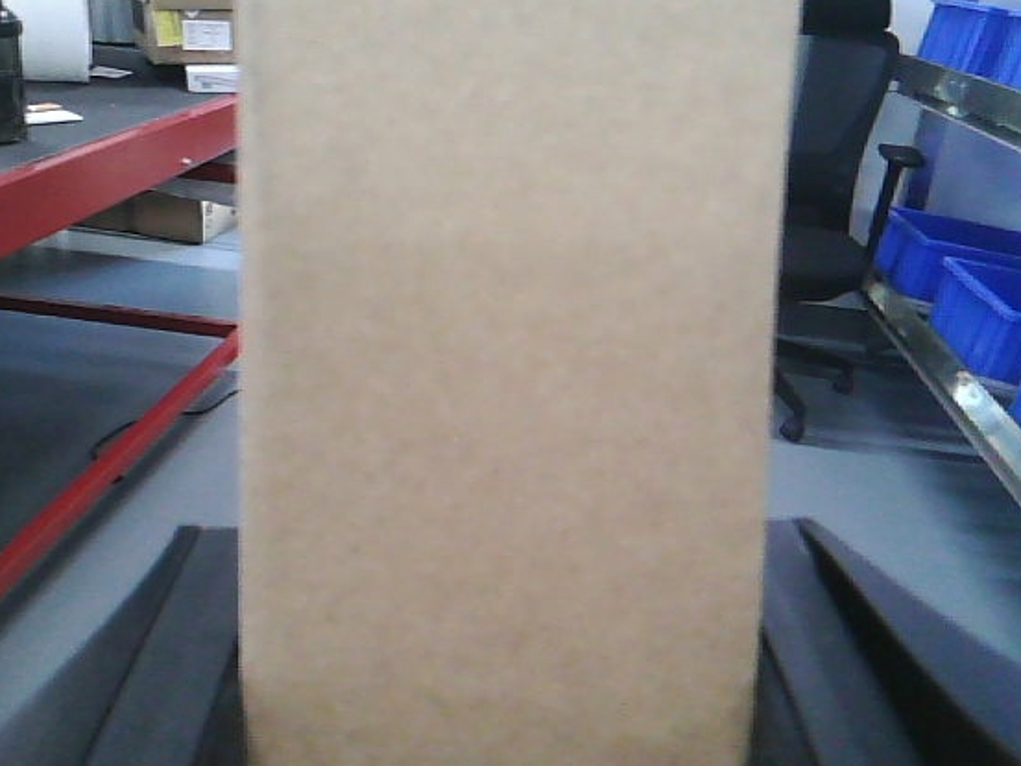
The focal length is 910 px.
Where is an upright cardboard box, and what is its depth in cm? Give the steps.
Position in the image: (512, 364)
Opposite edges: (242, 363), (770, 363)
Size in pixels = 770 − 242 = 528 px
Actual size ≈ 4.6 cm
Distance from the camera = focal length × actual size / size in pixels = 910 × 4.6 / 528 = 7.9 cm
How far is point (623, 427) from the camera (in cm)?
8.0
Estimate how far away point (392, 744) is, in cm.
8.2
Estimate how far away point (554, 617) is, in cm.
8.1
